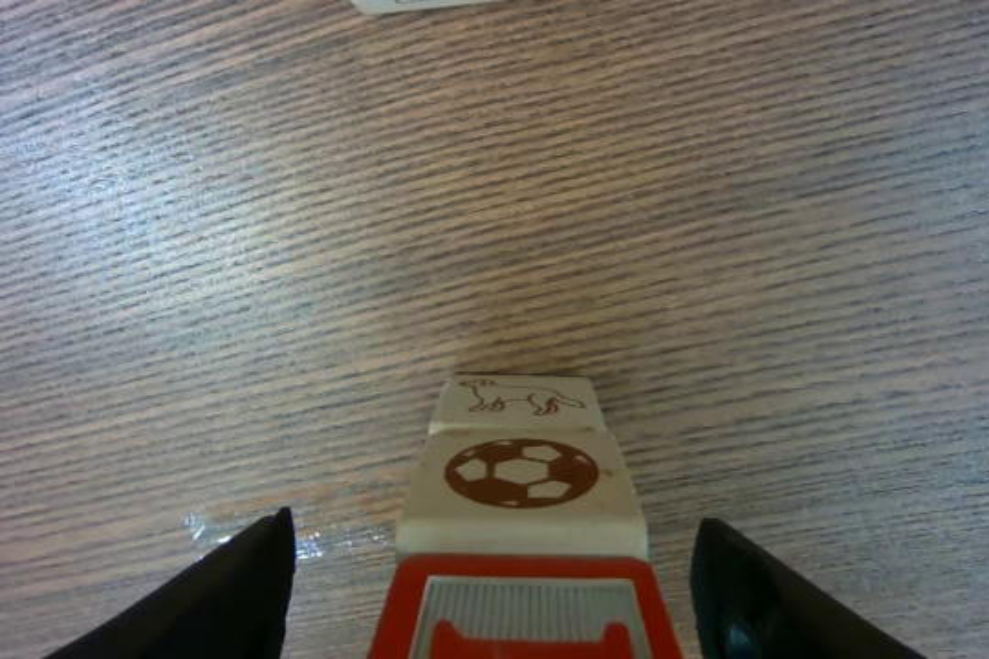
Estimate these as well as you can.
<question>What are the components, in inches, of the vector that starts at the fingertips and ends at the red drawing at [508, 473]? Use camera axes x right, y down, z forward.</question>
<answer>(0.1, -0.6, -0.4)</answer>
